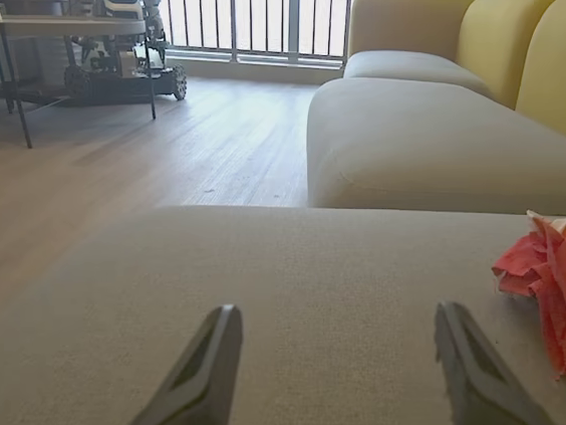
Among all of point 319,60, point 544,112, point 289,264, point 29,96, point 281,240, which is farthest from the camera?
point 319,60

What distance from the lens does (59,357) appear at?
32.8 cm

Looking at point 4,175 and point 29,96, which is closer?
point 4,175

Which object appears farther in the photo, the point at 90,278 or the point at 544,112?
the point at 544,112

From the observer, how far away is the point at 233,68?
411.7 cm

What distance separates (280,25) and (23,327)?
4.084 metres

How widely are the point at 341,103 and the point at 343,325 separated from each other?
103.3 cm

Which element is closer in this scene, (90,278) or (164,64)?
(90,278)

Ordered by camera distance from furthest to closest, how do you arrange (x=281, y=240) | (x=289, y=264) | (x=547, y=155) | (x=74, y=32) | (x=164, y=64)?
(x=164, y=64) → (x=74, y=32) → (x=547, y=155) → (x=281, y=240) → (x=289, y=264)

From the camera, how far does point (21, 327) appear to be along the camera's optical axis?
1.218ft

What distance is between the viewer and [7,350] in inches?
13.62

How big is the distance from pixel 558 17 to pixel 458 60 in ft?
4.446

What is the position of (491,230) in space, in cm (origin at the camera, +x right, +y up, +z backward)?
(21.6, -1.8, -49.2)

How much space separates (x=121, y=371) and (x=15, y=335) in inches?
4.20

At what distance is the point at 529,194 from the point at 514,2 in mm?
1522

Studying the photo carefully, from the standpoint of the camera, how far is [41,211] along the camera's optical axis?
1569 mm

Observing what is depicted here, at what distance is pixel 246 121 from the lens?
2749 millimetres

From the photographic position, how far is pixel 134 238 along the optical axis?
19.81 inches

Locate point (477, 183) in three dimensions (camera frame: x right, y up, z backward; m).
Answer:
(0.310, 0.048, -0.769)

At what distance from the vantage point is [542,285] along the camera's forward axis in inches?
11.61

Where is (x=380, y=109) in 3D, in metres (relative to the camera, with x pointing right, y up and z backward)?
(0.240, 0.250, -1.218)

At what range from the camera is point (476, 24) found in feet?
7.886

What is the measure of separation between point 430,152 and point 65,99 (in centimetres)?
258.8
